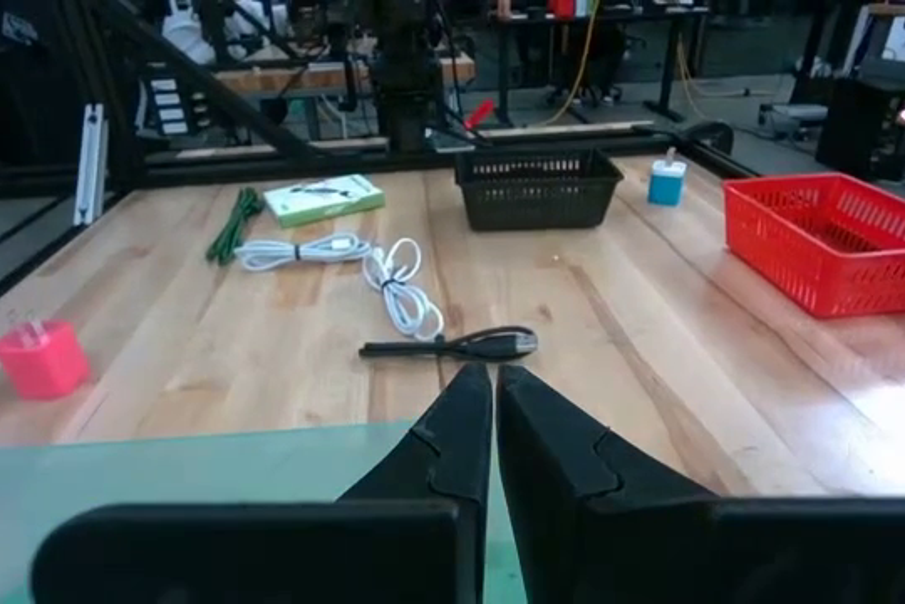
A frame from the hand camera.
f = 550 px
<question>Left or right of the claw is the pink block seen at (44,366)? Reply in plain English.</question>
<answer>To bring the tool in line with the pink block seen at (44,366), nudge it left.</answer>
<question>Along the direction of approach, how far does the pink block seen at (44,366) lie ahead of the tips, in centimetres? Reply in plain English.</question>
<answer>The approach depth from the fingertips to the pink block seen at (44,366) is about 19.7 centimetres.</answer>
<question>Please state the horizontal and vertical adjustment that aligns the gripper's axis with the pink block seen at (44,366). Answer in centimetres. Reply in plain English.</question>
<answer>The sideways and vertical offset from the gripper's axis to the pink block seen at (44,366) is 25.8 centimetres to the left and 9.8 centimetres down.</answer>
